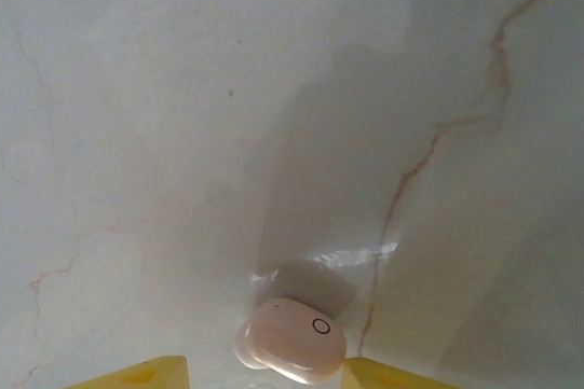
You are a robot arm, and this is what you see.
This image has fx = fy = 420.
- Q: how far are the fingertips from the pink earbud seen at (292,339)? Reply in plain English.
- Right now, the pink earbud seen at (292,339) is 0.5in from the gripper tips.
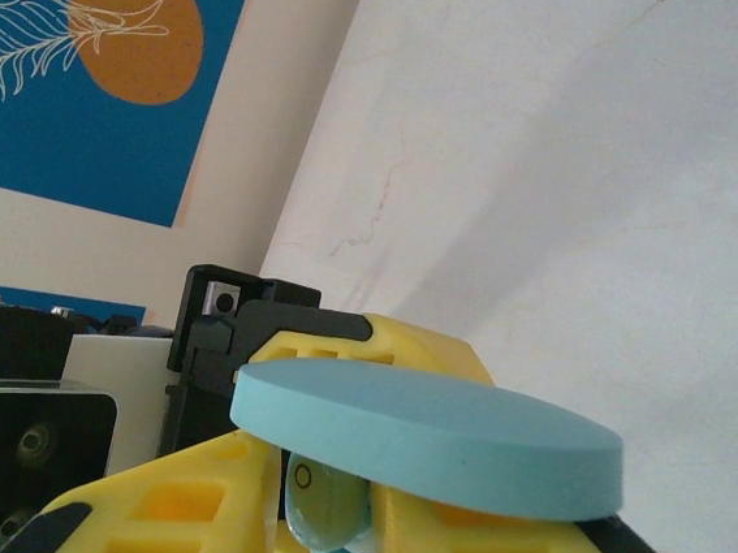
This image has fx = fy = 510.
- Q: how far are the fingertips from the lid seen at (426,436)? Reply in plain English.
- Right now, the lid seen at (426,436) is 1.5in from the gripper tips.
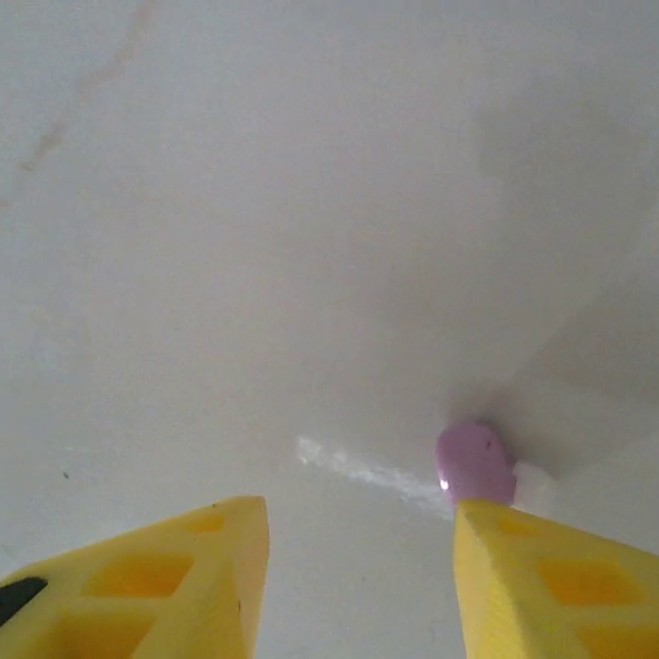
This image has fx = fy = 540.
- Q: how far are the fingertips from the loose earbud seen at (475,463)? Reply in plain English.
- Right now, the loose earbud seen at (475,463) is 1.3in from the gripper tips.
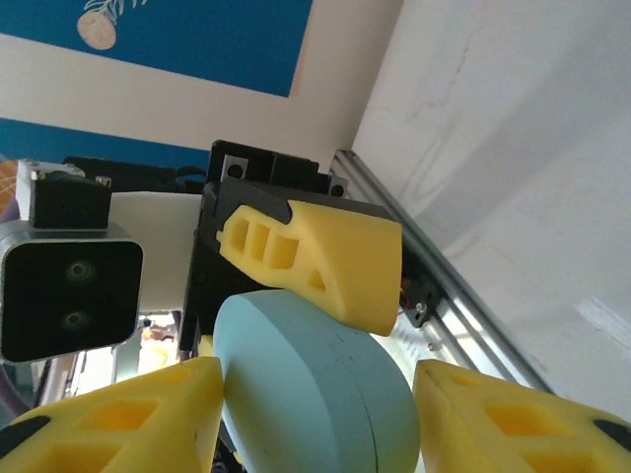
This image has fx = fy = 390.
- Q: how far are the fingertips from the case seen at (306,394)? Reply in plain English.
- Right now, the case seen at (306,394) is 0.8in from the gripper tips.
